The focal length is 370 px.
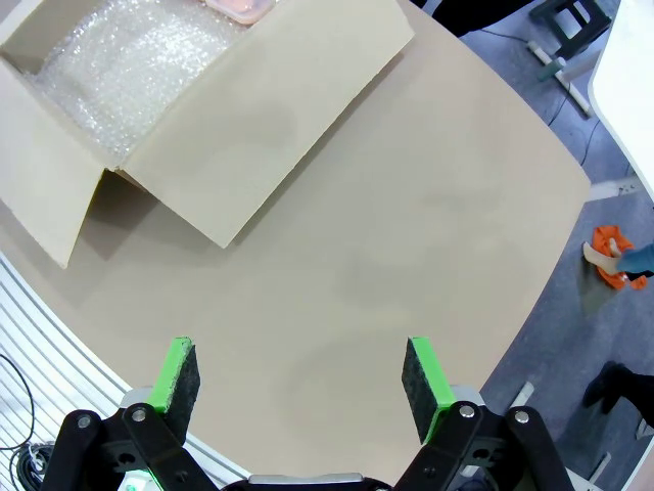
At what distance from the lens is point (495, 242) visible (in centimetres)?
43.0

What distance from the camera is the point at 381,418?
40.1 centimetres

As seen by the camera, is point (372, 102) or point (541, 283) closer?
point (372, 102)

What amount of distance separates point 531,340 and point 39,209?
5.494 ft

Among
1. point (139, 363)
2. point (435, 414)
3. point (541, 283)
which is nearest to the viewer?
point (435, 414)

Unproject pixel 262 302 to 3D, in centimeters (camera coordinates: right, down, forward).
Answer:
(-6.9, 5.2, 38.2)

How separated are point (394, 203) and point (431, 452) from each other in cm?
35.2

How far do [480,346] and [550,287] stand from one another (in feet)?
4.217

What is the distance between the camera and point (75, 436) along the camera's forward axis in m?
0.070

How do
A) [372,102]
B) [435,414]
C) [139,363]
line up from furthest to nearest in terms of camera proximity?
1. [372,102]
2. [139,363]
3. [435,414]

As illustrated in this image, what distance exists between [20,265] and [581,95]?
226.3 cm

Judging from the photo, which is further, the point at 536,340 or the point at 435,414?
the point at 536,340

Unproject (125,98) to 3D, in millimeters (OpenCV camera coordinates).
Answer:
(-231, -175, 352)

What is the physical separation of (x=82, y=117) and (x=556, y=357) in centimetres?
184.0

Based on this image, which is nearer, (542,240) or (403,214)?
(403,214)

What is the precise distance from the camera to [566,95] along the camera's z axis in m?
1.550

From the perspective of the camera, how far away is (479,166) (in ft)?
1.409

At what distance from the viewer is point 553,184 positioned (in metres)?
0.452

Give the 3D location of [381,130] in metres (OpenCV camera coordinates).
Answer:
(0.062, -0.141, 0.408)

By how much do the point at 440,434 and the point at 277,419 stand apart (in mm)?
341

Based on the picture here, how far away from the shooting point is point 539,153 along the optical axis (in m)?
0.449

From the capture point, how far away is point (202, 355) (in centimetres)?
37.0

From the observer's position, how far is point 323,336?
1.286ft
